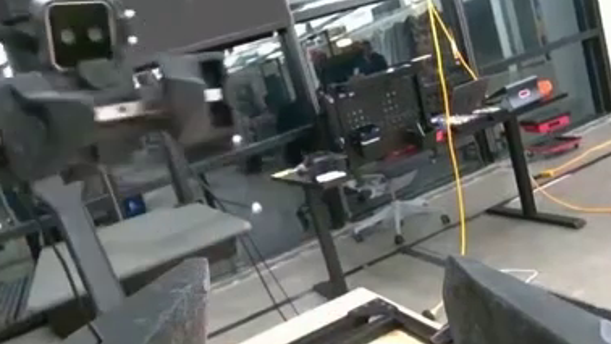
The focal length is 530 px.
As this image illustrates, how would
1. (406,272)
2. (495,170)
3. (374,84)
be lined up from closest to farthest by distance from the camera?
1. (374,84)
2. (406,272)
3. (495,170)

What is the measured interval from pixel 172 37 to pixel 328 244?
1716mm

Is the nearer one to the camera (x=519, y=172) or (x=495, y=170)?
(x=519, y=172)

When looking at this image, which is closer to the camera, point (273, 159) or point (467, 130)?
point (467, 130)

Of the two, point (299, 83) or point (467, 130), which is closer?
point (467, 130)

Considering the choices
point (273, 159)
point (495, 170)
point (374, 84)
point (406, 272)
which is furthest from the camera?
point (495, 170)

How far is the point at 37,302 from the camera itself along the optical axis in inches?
39.59

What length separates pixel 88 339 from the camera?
2.66 inches

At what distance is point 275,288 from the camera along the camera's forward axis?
3.413 meters

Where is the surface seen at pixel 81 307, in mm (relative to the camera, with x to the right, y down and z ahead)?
(-428, 259, 972)

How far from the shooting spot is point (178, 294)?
0.274ft

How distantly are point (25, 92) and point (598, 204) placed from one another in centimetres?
353.5

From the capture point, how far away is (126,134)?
1.065ft

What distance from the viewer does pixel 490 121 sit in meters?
2.872

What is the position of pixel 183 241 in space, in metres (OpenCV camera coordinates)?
(-0.270, 0.153, 1.140)

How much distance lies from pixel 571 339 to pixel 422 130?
2.684m

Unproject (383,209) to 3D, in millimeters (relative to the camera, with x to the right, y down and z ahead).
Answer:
(583, 280, 3939)

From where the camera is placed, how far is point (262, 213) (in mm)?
3802

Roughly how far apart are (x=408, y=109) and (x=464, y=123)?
1.235 ft

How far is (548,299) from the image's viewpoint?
8.4 centimetres

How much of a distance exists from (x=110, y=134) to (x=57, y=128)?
3.1 cm

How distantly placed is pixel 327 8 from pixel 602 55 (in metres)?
2.740

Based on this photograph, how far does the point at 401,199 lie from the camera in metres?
4.029
